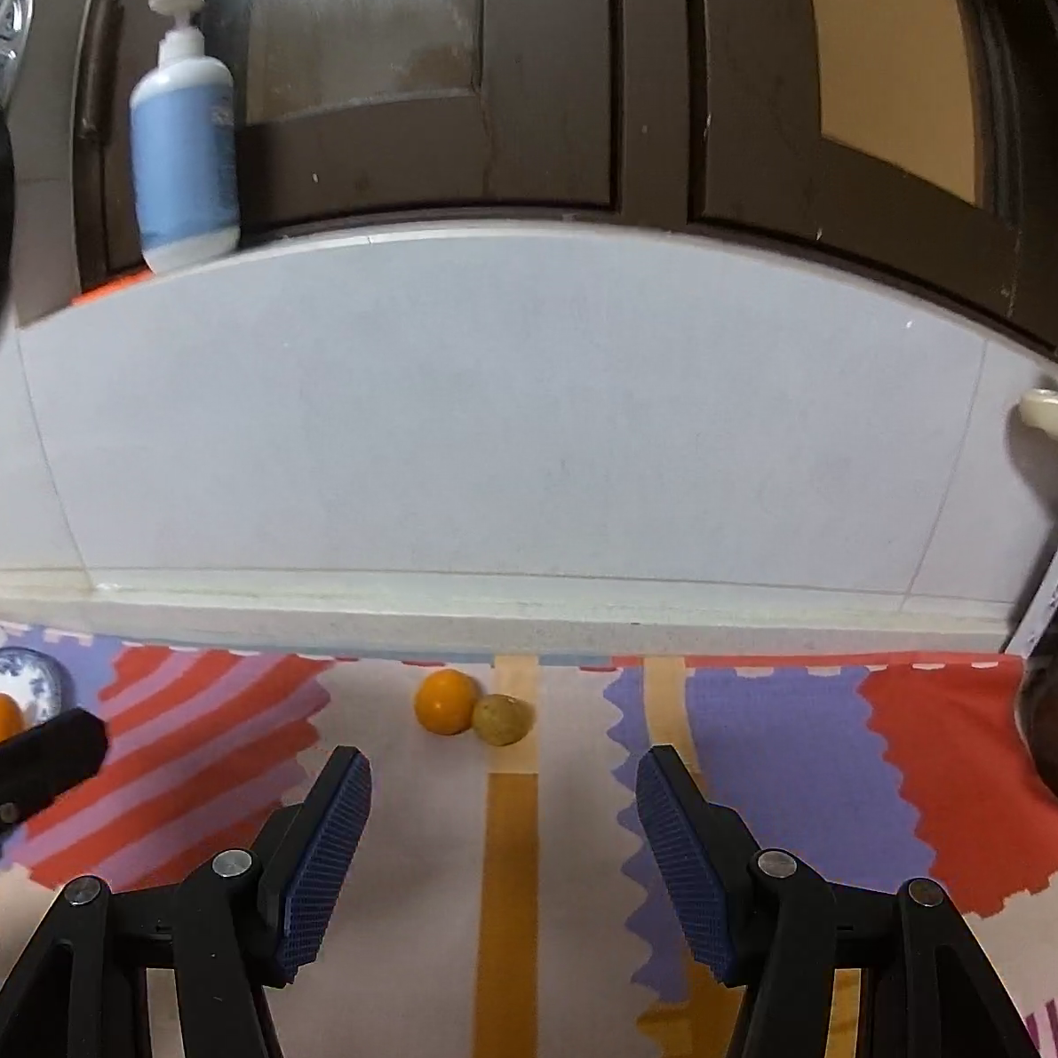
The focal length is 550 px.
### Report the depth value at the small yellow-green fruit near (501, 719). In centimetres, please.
about 27.8 cm

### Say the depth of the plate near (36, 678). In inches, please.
about 11.7 in

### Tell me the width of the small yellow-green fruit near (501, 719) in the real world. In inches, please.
about 1.3 in

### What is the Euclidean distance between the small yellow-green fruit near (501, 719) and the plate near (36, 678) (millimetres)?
about 349 mm

